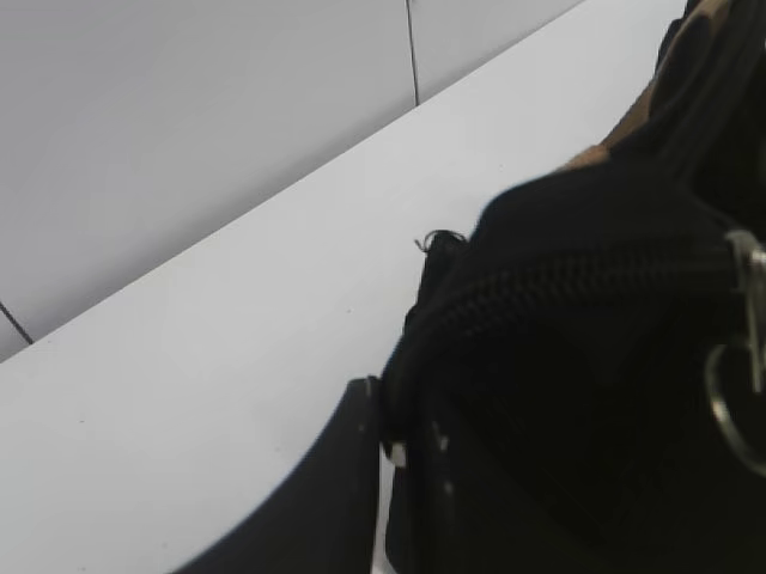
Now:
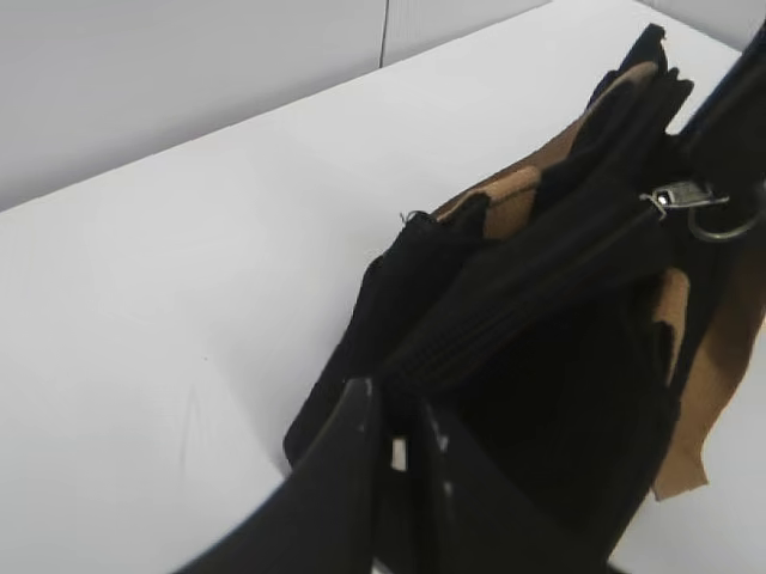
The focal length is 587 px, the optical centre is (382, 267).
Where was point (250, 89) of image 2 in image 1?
[283, 164]
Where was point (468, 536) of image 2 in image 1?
on the gripper
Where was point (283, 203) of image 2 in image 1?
[337, 271]
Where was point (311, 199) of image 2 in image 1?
[366, 259]
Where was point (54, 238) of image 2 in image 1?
[107, 365]
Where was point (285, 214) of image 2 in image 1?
[341, 282]
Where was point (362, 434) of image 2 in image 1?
on the gripper
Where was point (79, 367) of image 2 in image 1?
[145, 505]
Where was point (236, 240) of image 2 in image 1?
[293, 323]
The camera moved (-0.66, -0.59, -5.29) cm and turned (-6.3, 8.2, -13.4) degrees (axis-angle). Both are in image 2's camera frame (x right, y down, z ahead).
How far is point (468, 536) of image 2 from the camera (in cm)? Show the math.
In image 1: it moves with the camera, so can't triangulate
Depth by eye ≈ 6.8 cm
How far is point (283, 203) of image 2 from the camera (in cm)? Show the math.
In image 1: (337, 271)
Lens distortion: small
Without the rotation = (337, 271) rotated by (6.3, -8.2, 13.4) degrees = (259, 185)
Shift in x = 259 − 283 = -24 px
Pixels from centre = 259 − 382 = -123 px
Depth = (focal length × move right − pixels from centre × move ahead) ÷ shift = (587 × (-0.66) − (-123) × (-5.29)) ÷ (-24) = (-387.42 − 650.67) ÷ (-24) = -1038.09 ÷ (-24) = 43.3 cm
